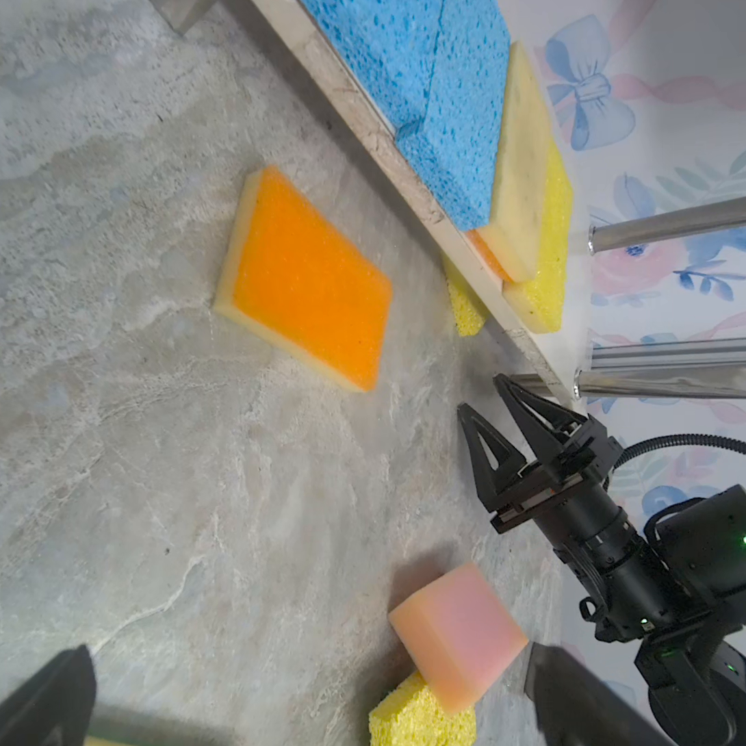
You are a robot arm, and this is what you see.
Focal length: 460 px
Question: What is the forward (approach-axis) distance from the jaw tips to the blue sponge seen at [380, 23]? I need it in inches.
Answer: 6.5 inches

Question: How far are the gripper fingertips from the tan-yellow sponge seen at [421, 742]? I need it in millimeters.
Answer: 276 millimeters

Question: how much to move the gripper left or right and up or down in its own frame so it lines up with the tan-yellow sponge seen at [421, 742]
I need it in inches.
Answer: right by 3.0 inches; down by 9.3 inches

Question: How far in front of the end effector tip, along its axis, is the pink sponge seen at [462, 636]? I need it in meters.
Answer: 0.160 meters

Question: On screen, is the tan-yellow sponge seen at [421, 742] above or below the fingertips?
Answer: below

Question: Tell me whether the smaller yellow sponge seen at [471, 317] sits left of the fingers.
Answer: no

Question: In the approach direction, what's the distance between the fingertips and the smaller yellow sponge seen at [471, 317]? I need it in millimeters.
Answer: 340 millimeters

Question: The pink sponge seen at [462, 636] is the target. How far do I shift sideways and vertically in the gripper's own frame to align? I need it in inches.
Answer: right by 4.3 inches; down by 7.5 inches

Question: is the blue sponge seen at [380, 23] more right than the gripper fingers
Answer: yes

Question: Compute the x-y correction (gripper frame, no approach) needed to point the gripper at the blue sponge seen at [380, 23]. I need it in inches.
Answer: right by 1.2 inches; up by 5.3 inches

